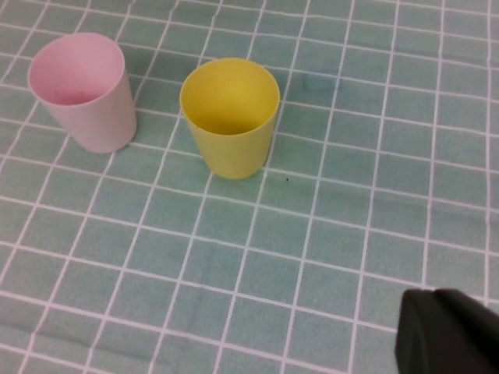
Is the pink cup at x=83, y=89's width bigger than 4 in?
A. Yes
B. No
B.
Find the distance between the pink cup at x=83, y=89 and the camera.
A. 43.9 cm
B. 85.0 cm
A.
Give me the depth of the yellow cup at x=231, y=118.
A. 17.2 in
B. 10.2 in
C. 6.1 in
A.
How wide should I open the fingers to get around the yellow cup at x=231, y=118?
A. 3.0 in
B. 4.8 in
A.
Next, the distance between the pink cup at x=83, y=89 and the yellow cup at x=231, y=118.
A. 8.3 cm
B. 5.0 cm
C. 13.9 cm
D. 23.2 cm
C.
